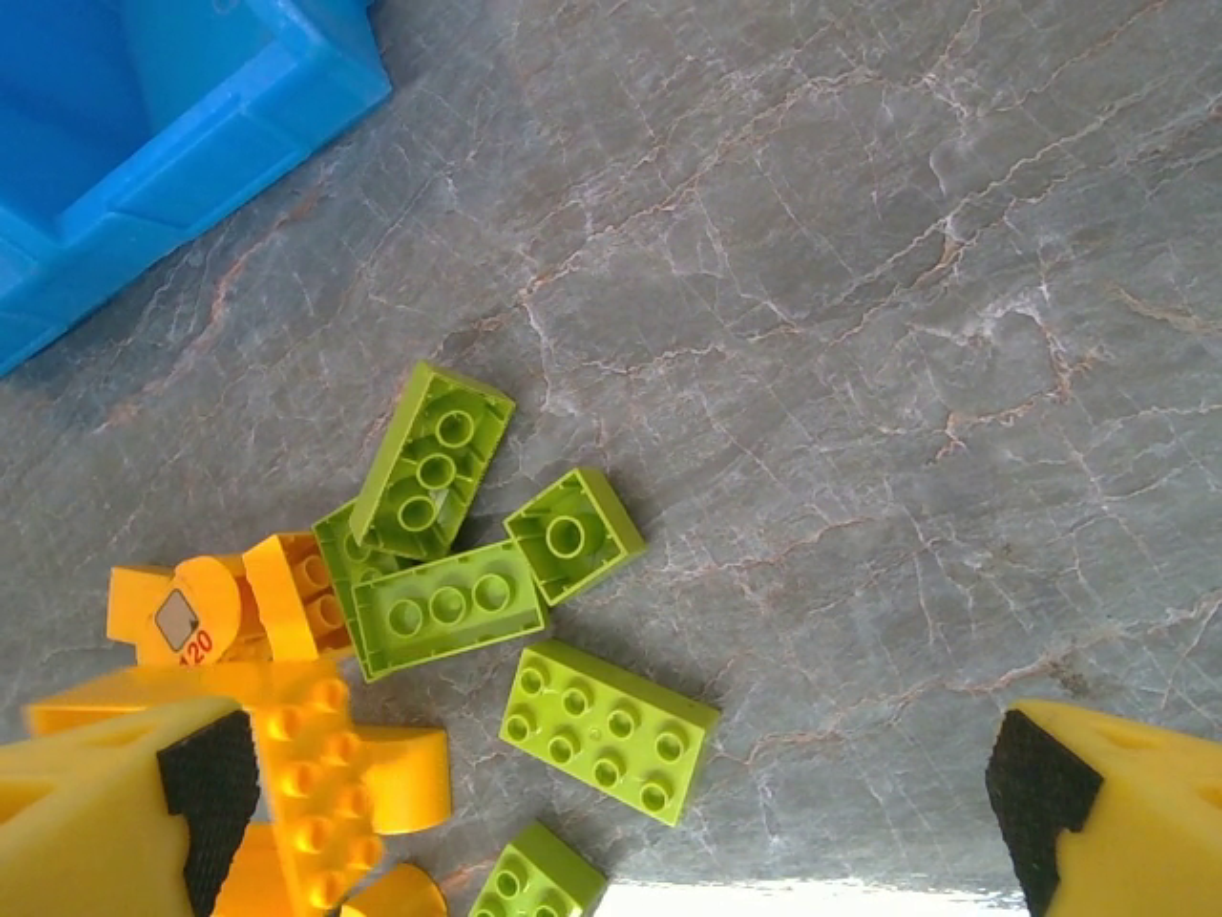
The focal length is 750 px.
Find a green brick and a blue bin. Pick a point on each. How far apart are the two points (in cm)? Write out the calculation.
Green brick: pixel (608, 726), depth ~ 22.3 cm
Blue bin: pixel (149, 113), depth ~ 34.4 cm
Offset in the image plane ~ 32.2 cm
Depth offset = 34.4 - 22.3 = 12.1 cm
Total distance = sqrt(offset in the image plane**2 + depth offset**2) = sqrt(32.2**2 + 12.1**2) = 34.4 cm
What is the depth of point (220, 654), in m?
0.276
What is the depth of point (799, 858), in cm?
22.2
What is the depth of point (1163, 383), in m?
0.192
